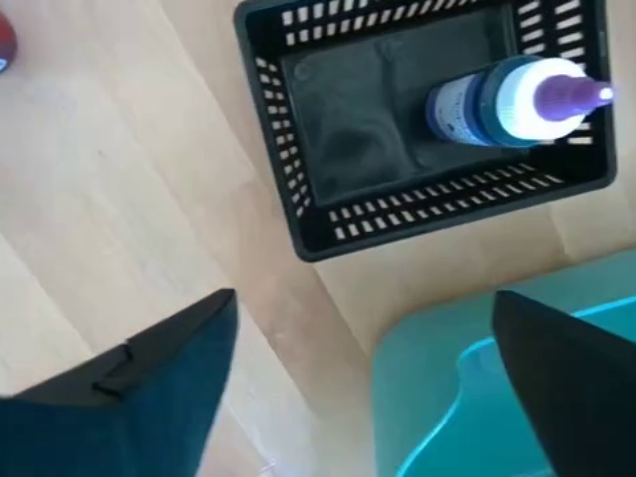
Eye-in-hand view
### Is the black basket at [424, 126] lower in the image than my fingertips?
No.

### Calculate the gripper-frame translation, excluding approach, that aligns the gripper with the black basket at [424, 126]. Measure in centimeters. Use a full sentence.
In the plane normal to the approach direction, the tool must move to align with the black basket at [424, 126] by 4.2cm to the right and 2.8cm up.

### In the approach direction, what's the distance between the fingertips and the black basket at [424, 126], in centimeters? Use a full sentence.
The forward distance from the fingertips along the tool axis to the black basket at [424, 126] is 15.1cm.

